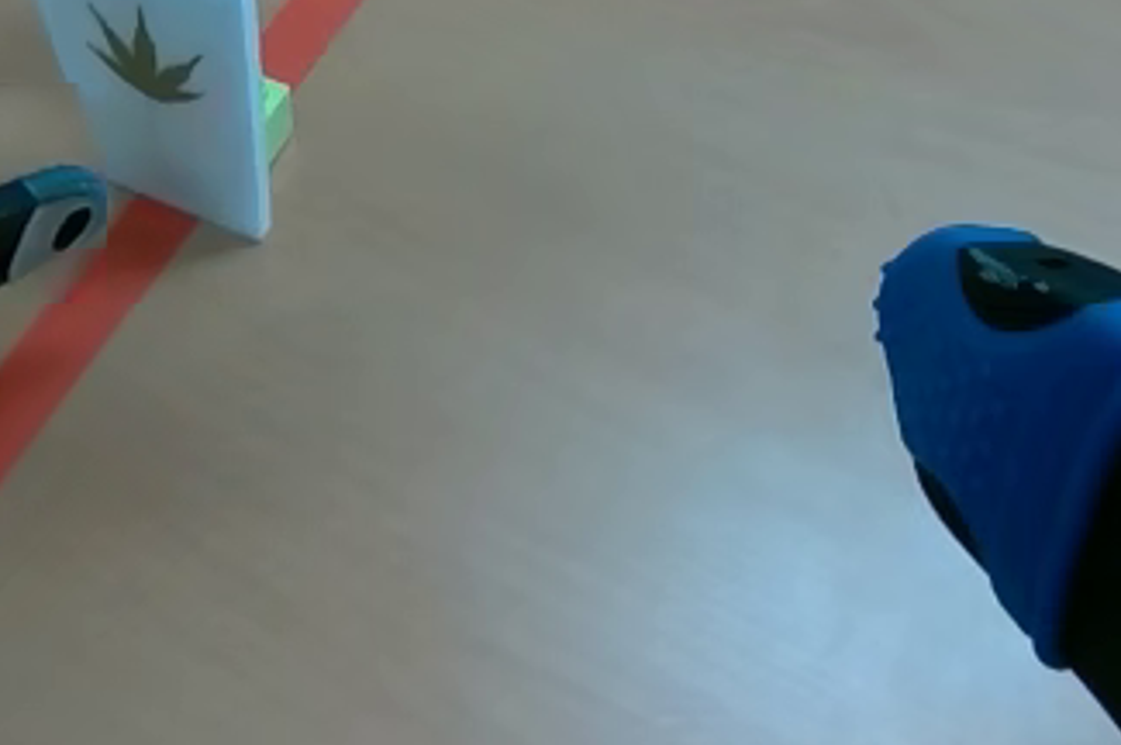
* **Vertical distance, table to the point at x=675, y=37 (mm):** 0
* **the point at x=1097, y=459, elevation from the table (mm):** 232
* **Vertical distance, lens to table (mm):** 314
